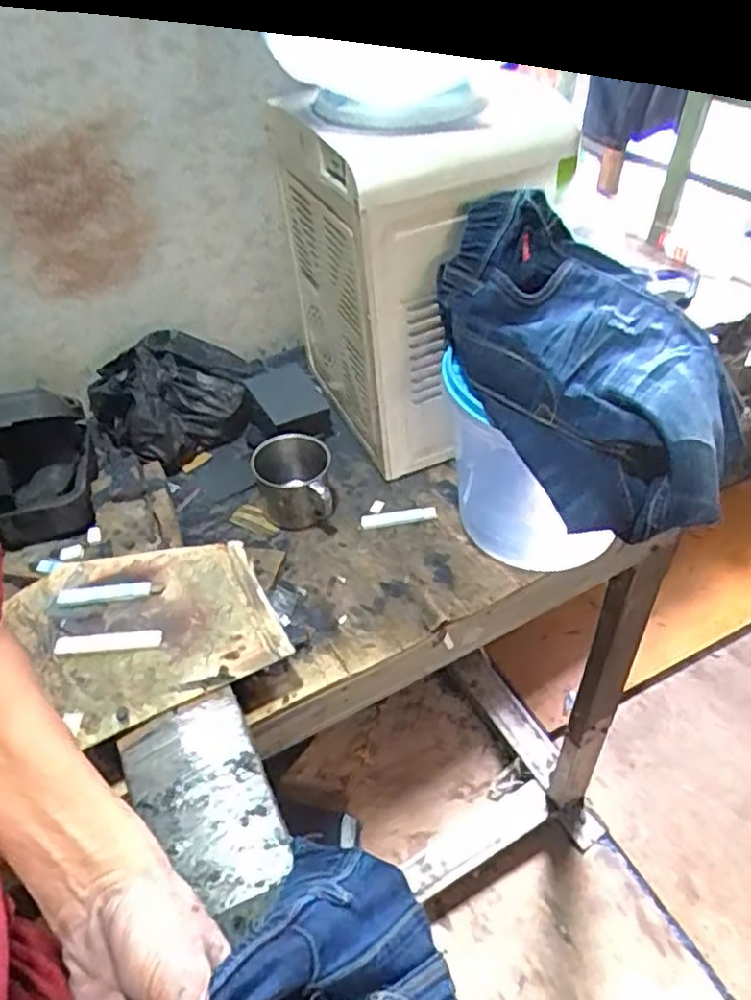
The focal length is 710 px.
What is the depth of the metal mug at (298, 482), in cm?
76.9
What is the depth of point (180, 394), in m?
0.804
